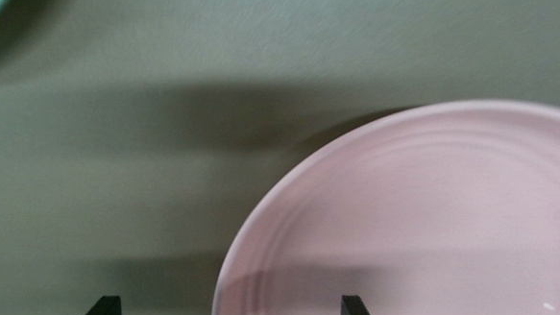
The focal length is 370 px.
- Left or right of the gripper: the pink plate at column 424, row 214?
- Right, no doubt.
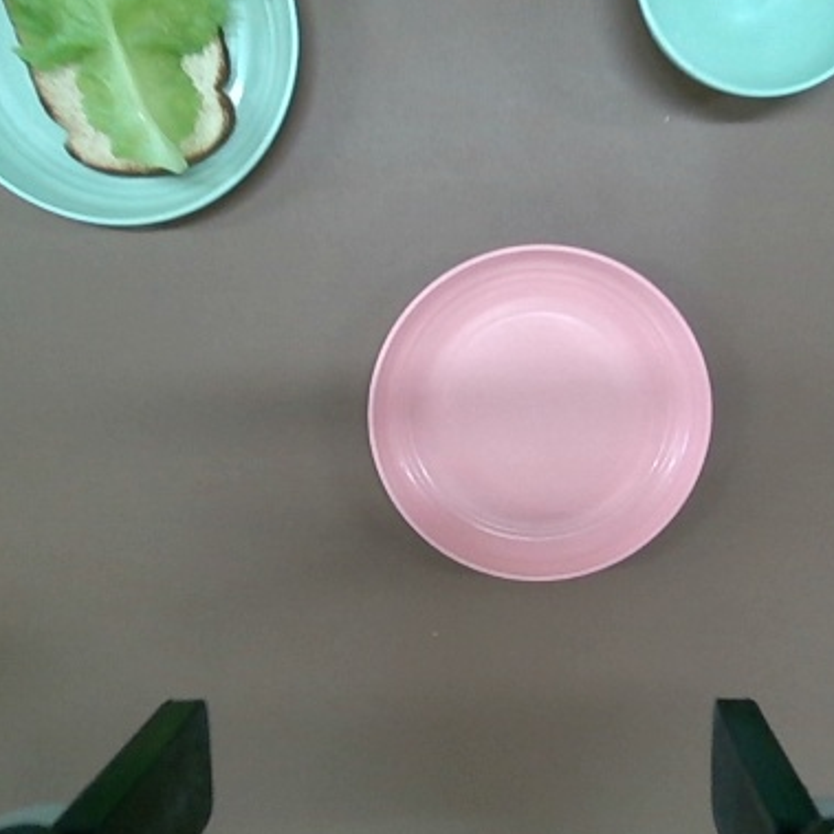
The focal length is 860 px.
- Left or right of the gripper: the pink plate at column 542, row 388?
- Right, no doubt.
